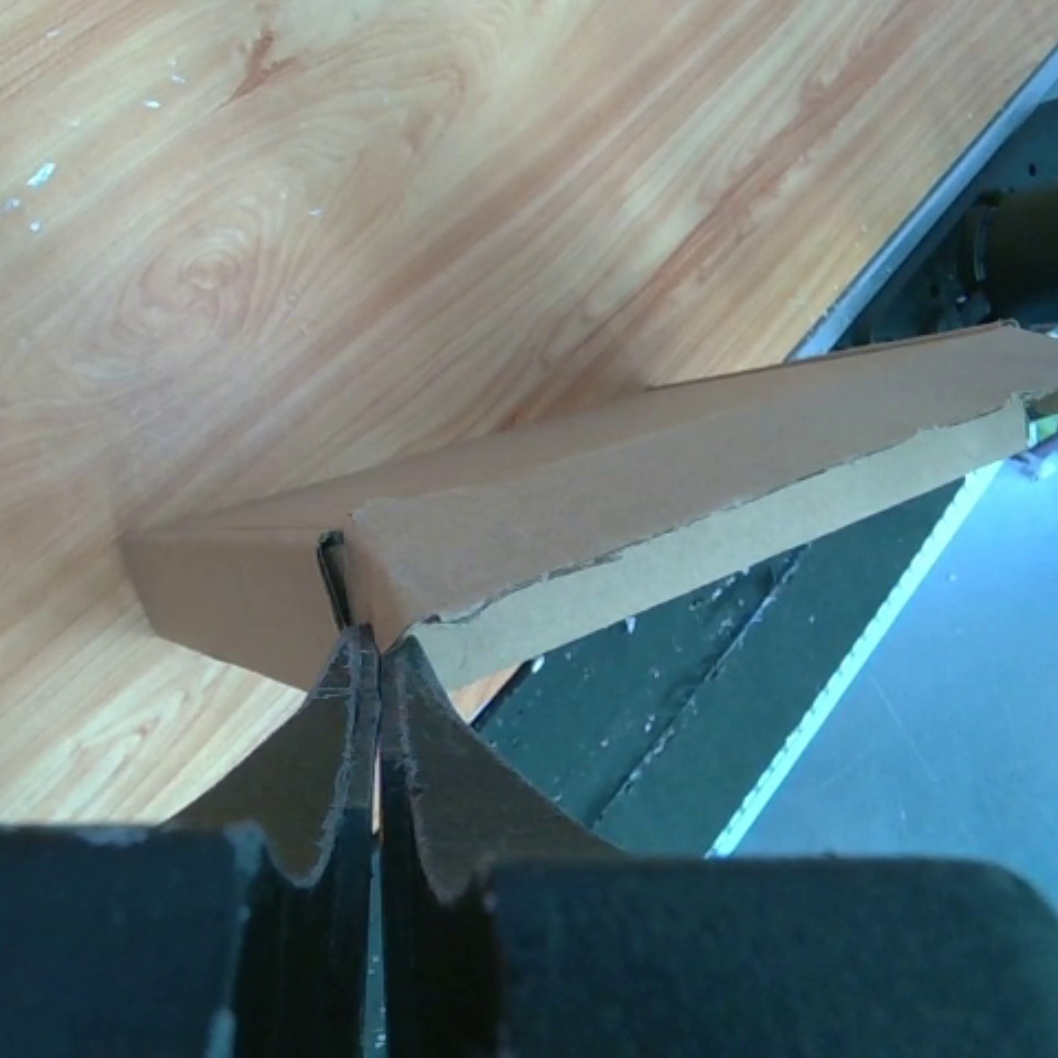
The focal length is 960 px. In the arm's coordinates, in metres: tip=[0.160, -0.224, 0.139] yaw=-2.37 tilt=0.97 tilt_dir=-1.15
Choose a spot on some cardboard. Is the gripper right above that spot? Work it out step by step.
Cardboard: pixel (547, 527)
Going straight down, the gripper lands at: (298, 629)
Offset right in the picture ≈ 0.027 m
Offset up in the picture ≈ 0.019 m
Picture right, in the arm's axes = (cos(yaw), sin(yaw)) = (cos(-2.37), sin(-2.37)) = (-0.717, -0.697)
Picture up, in the arm's axes = (-sin(yaw), cos(yaw)) = (0.697, -0.717)
Move = offset right × picture right + offset up × picture up = 0.027 × (-0.717, -0.697) + 0.019 × (0.697, -0.717) = (-0.006, -0.032) m
New position = tip + move = (0.160, -0.224) + (-0.006, -0.032) = (0.154, -0.256) m
Length of the move = √((-0.006)² + (-0.032)²) = 0.033 m
Lined up (within 0.02 m)? 0.033 ≥ 0.02, so no
